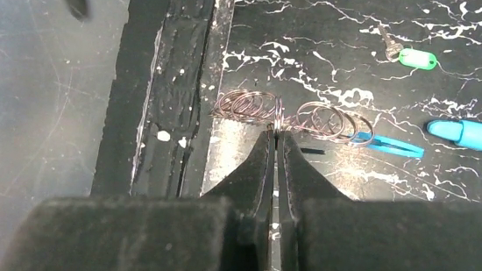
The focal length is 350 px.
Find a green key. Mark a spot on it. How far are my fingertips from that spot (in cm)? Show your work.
Where the fingertips would meet: pixel (277, 139), depth ≈ 14.9 cm
Green key: pixel (415, 59), depth ≈ 44.2 cm
Ahead = object depth - fingertip depth = 44.2 - 14.9 = 29.3 cm
Right of the fingertips ≈ 17.6 cm
Down from the fingertips ≈ -6.4 cm
Straight-line distance = √(ahead² + right² + down²) = √(29.3² + 17.6² + (-6.4)²) = 34.8 cm
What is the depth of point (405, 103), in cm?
44.3
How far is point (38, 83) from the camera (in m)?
0.48
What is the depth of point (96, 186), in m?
0.46
